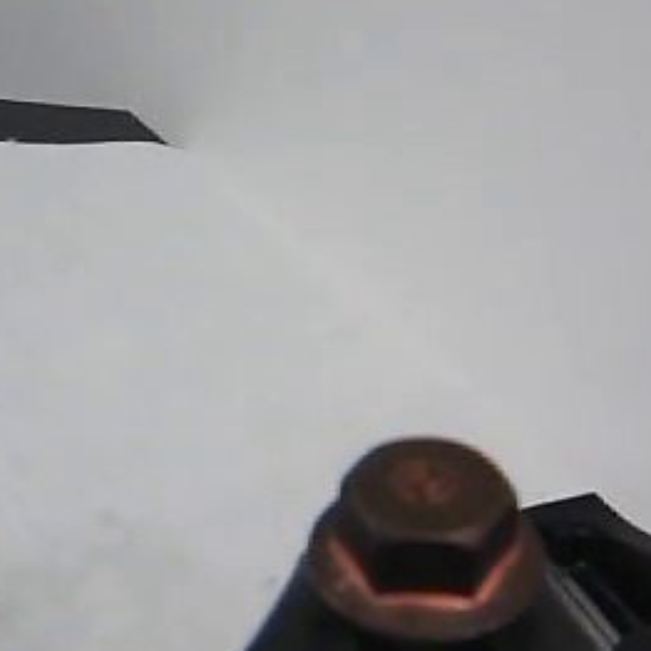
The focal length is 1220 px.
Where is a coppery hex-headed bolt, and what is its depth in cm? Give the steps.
Location: (421, 552)
Edge pixels: (340, 490), (527, 604)
Apparent span = √((527 - 340)² + (604 - 490)²) = 219 px
Real span ≈ 1.8 cm
Distance from the camera = focal length × real span / apparent span = 1220 × 1.8 / 219 = 10.0 cm
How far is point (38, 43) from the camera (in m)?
0.944
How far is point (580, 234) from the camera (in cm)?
75.8
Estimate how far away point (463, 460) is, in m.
0.102
